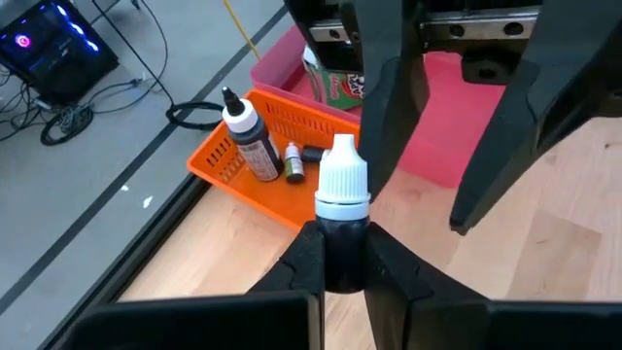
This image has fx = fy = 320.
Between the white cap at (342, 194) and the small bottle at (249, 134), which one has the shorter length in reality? The white cap
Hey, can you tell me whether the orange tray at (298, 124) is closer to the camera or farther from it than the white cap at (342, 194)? Farther
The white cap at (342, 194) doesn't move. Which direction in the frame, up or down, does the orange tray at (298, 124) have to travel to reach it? Down
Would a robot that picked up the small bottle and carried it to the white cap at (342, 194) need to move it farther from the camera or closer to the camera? Closer
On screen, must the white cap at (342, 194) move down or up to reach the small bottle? Up
